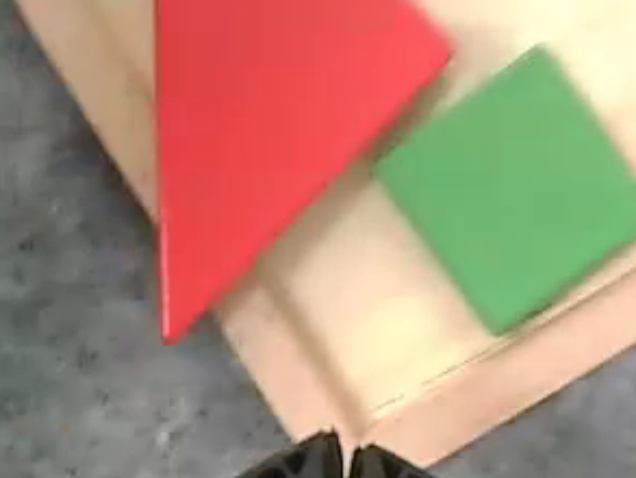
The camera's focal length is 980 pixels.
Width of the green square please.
It's about 34 mm across.
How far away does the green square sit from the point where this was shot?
Estimated at 159 mm.
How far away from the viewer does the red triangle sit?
It's 160 mm away.
